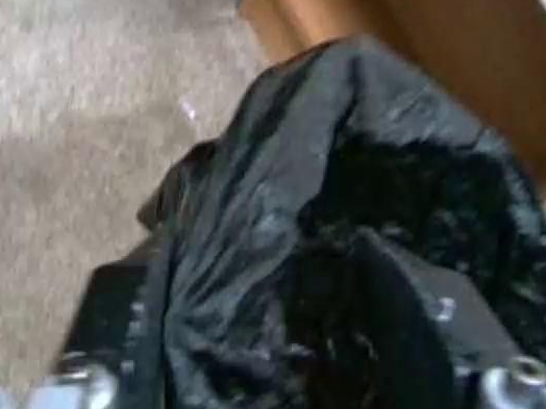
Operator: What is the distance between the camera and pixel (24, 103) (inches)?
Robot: I'd estimate 17.3 inches.
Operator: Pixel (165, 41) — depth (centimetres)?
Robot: Pixel (165, 41) sits about 59.9 centimetres away.
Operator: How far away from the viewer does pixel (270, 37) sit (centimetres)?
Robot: Close to 72.9 centimetres.
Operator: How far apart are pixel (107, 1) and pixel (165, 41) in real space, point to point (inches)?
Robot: Roughly 2.8 inches in a straight line.
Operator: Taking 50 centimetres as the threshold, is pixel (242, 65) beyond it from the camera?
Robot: yes
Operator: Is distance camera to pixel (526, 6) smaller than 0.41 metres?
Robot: no
